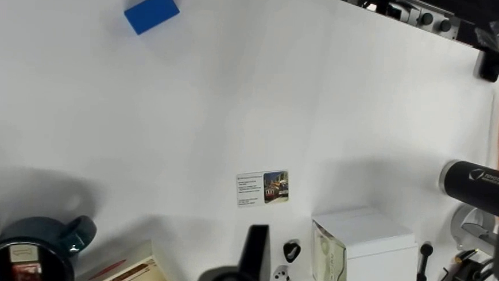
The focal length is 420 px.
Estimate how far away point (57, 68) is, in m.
0.527
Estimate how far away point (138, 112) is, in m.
0.573
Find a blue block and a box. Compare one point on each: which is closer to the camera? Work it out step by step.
Blue block: pixel (157, 8), depth ≈ 53.3 cm
Box: pixel (363, 253), depth ≈ 59.6 cm
Comparison: 53.3 < 59.6
Closer: blue block
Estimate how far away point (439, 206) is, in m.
0.802
